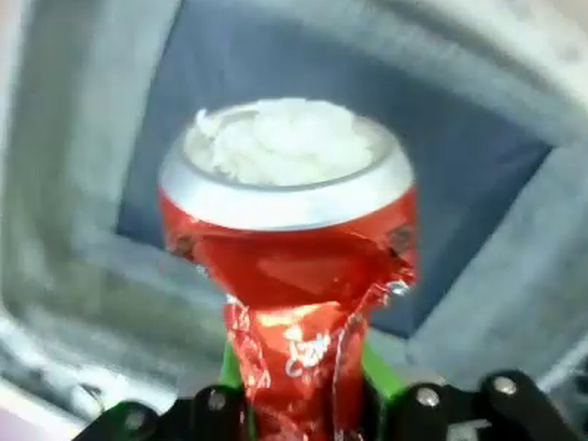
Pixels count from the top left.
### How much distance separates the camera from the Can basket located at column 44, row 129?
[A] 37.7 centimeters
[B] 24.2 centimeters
B

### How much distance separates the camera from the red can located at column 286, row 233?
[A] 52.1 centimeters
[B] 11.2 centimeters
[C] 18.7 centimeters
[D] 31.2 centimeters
B

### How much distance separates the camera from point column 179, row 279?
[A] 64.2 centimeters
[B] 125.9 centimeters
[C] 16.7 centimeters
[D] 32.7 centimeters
D

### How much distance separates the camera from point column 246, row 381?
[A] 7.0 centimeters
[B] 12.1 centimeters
B

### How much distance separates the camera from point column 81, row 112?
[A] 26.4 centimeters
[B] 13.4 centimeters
A

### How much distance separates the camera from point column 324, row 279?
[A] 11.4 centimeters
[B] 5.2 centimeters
A

